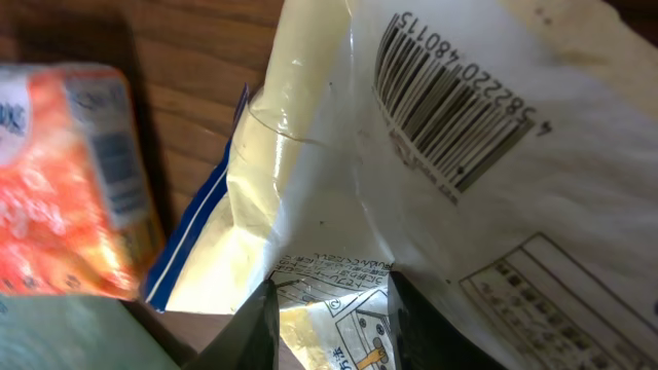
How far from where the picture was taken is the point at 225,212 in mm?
104

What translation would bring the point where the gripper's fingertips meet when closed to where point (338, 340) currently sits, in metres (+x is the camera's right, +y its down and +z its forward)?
(0.004, 0.017, 0.015)

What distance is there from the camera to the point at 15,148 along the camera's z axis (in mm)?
91

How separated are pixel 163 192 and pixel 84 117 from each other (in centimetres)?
3.5

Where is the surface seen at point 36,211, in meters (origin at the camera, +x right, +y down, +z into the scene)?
(-0.085, 0.008, 0.097)

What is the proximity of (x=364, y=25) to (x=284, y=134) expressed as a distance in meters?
0.035

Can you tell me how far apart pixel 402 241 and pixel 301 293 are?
0.037m

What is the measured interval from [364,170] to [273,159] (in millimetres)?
26

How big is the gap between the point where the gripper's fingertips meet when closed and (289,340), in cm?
2.9

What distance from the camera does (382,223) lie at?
0.301ft

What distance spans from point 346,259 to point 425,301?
0.027 m

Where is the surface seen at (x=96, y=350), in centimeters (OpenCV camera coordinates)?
(-9.9, 7.2, 14.1)

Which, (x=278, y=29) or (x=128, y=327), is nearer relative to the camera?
(x=278, y=29)

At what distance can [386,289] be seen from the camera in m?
0.099

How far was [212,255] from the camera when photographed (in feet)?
0.340

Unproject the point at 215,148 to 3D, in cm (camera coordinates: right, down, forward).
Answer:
(-3.5, -1.1, 10.6)

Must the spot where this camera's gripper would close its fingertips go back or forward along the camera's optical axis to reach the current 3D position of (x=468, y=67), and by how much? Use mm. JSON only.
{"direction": "back", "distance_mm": 27}

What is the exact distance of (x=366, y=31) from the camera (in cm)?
8.0

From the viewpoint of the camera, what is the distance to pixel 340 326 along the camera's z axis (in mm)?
107

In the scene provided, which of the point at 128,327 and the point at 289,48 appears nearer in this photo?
the point at 289,48

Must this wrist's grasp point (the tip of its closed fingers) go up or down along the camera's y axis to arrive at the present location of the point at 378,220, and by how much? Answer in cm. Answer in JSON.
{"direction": "up", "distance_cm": 2.5}

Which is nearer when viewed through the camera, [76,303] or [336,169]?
[336,169]

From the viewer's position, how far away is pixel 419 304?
0.240 feet

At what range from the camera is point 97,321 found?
0.142 metres

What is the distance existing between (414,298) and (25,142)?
0.110 meters
